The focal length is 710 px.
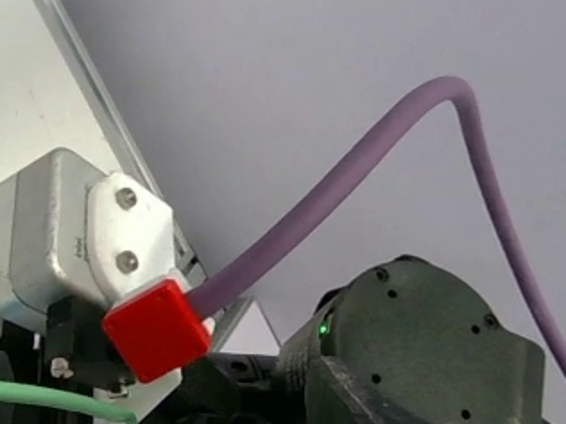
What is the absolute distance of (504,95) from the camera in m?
0.563

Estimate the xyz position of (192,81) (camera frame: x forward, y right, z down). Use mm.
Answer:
(641, -82, -116)

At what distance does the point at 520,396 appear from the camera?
0.198m

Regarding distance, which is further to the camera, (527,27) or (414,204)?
(414,204)

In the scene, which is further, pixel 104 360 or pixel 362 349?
pixel 362 349

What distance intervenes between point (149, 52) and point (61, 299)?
20.23 inches

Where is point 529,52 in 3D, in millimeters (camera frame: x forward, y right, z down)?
(542, 172, -111)

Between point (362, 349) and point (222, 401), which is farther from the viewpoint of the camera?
point (222, 401)

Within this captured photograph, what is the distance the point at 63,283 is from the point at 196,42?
1.624 ft

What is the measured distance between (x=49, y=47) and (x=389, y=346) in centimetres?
47.6

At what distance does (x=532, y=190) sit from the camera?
0.592m

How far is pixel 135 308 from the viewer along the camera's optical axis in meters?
0.148

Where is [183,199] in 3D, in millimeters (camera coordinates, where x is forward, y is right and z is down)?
(717, -102, -12)

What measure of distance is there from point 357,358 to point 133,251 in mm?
65

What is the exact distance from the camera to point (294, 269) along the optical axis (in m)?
0.729

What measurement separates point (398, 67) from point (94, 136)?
25.7 centimetres

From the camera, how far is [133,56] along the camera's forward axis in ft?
2.118

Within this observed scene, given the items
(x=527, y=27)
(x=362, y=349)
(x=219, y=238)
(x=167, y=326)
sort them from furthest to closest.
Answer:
1. (x=219, y=238)
2. (x=527, y=27)
3. (x=362, y=349)
4. (x=167, y=326)

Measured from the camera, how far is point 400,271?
0.678 ft

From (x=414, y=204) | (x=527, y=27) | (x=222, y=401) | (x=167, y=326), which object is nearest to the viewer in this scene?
(x=167, y=326)

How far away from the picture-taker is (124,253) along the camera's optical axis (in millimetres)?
171

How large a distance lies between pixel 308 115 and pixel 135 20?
174mm

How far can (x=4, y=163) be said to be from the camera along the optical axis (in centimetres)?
51.7
